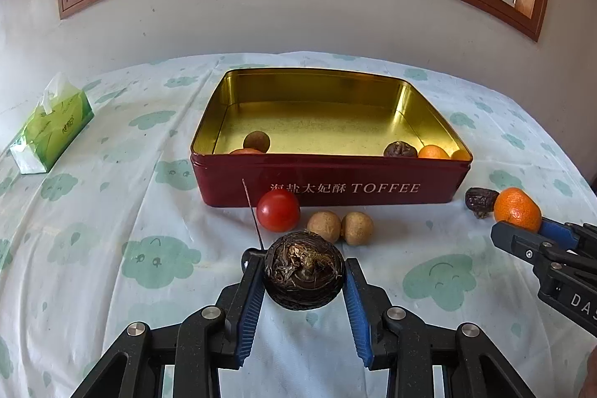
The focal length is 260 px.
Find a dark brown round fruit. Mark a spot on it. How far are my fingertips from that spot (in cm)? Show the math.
Where the fingertips would meet: at (302, 264), depth ≈ 13.1 cm
Dark brown round fruit: at (303, 276), depth ≈ 10.3 cm
Forward = object depth - fingertip depth = 10.3 - 13.1 = -2.8 cm
Right of the fingertips ≈ 0.1 cm
Down from the fingertips ≈ -0.2 cm
Distance = sqrt(forward^2 + right^2 + down^2) = sqrt((-2.8)^2 + 0.1^2 + (-0.2)^2) = 2.8 cm
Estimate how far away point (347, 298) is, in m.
0.10
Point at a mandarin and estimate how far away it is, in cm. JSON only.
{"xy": [433, 151], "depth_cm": 21.7}
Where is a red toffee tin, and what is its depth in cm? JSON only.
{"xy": [330, 187], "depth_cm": 18.9}
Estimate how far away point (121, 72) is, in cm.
42.5
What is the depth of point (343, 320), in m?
0.14
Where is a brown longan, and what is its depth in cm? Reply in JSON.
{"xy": [256, 141], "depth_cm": 22.6}
